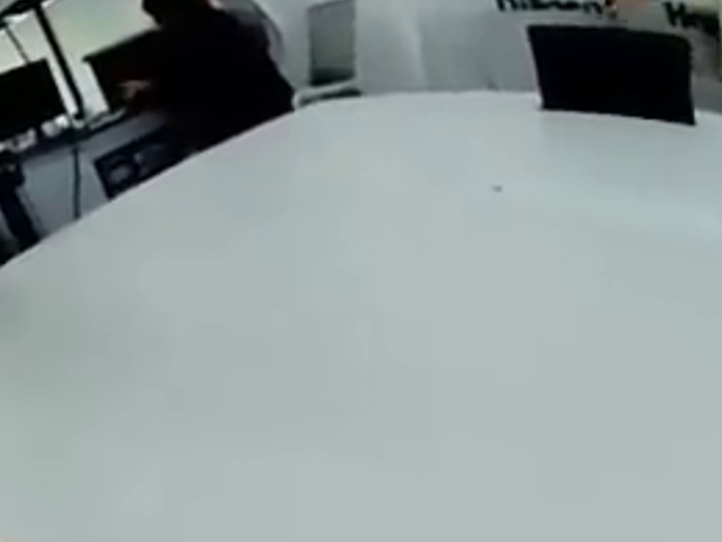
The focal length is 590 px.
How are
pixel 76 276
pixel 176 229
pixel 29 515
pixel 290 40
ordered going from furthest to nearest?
pixel 290 40, pixel 176 229, pixel 76 276, pixel 29 515

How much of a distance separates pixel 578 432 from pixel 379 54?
7.953 ft

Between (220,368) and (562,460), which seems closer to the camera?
(562,460)

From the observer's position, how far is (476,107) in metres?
0.871

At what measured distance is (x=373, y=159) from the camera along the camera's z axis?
63.0 cm

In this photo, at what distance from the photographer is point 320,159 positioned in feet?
2.178

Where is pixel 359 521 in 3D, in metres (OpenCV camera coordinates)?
(0.002, 0.080, 0.180)

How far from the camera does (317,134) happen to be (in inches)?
32.69

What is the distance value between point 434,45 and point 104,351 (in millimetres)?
2342

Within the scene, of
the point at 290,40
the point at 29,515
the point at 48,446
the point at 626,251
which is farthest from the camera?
the point at 290,40

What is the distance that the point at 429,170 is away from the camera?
0.556 meters

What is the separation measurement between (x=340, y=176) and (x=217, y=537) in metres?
0.444

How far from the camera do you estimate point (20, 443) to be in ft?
0.805

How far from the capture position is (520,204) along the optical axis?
0.445 m

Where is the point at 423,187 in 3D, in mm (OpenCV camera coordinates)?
(56, -73, 509)

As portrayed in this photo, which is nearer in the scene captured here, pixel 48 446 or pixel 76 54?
pixel 48 446

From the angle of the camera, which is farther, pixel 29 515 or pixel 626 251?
pixel 626 251

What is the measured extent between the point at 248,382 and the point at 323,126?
2.231ft

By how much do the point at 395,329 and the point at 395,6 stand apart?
236.2cm

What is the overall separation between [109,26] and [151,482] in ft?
12.874

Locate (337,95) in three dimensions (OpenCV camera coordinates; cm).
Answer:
(-4.8, -65.3, 213.8)

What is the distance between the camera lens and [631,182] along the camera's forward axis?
48.5cm

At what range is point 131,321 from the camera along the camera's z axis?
1.158ft
